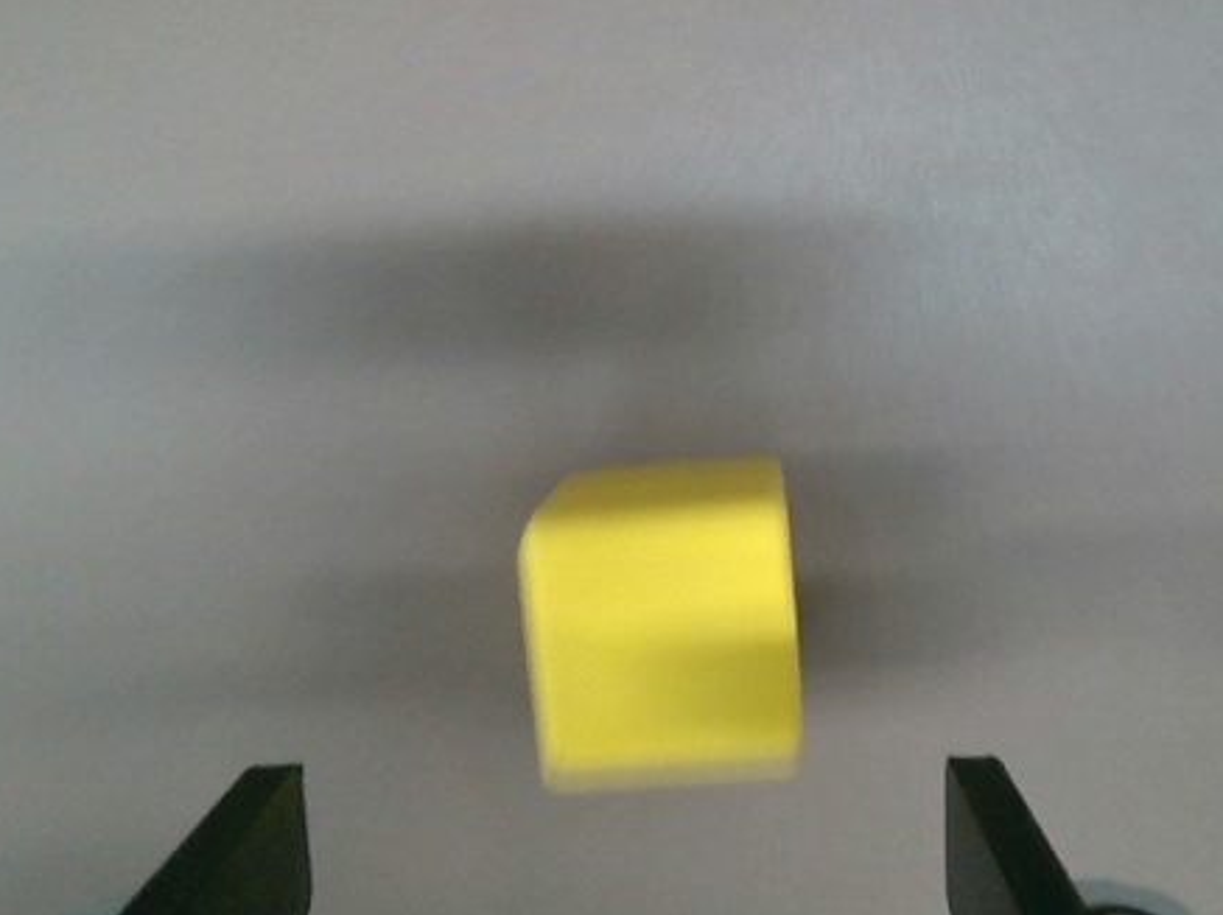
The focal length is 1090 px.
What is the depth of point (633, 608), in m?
0.203
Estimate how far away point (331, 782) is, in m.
0.265
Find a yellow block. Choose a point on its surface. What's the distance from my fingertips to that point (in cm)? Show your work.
Where the fingertips would meet: pixel (626, 779), depth ≈ 16.4 cm
Yellow block: pixel (656, 563), depth ≈ 20.2 cm
Ahead = object depth - fingertip depth = 20.2 - 16.4 = 3.8 cm
Right of the fingertips ≈ 0.3 cm
Down from the fingertips ≈ -2.7 cm
Total distance = sqrt(ahead^2 + right^2 + down^2) = sqrt(3.8^2 + 0.3^2 + (-2.7)^2) = 4.7 cm
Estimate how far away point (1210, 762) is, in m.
0.251
